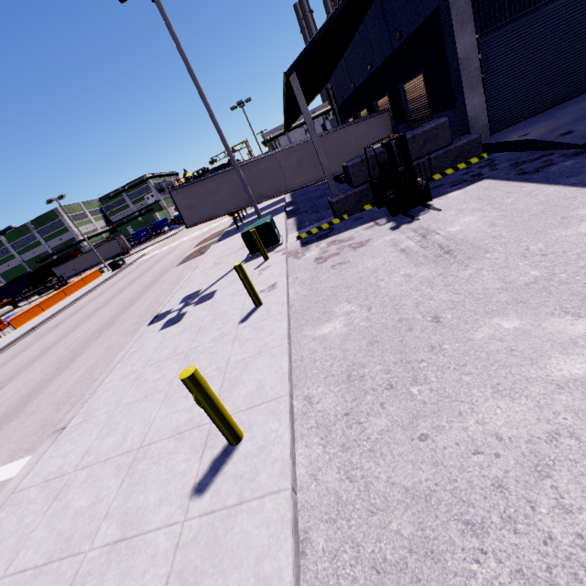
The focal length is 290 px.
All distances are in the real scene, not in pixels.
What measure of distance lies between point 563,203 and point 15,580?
10.2 metres

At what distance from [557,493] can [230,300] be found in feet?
24.7

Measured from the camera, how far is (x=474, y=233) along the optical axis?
6219mm

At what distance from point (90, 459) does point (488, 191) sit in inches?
419

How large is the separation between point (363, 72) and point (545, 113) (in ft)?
42.9

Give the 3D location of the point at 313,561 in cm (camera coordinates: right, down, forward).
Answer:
(17, 226, 247)

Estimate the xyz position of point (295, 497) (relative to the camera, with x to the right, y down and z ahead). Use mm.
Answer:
(23, 2056, 2943)

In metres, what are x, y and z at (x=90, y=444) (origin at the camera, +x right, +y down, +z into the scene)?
(-3.55, 2.65, 5.13)

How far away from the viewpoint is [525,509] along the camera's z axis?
2.20 meters

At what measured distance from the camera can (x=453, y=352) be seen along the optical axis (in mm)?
3754

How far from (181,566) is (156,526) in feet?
2.18

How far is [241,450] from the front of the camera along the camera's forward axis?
142 inches

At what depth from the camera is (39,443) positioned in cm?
649

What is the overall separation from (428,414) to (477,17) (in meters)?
14.0

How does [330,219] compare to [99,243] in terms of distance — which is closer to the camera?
[330,219]

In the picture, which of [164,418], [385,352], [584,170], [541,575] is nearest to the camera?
[541,575]

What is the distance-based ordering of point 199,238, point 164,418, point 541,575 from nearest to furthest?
point 541,575
point 164,418
point 199,238

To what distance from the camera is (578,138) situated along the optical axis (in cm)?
803

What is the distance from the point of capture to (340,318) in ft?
18.3

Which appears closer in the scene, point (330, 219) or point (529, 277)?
point (529, 277)

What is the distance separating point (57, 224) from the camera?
2707 inches

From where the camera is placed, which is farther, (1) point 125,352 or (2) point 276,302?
(1) point 125,352

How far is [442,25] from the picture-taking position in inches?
420
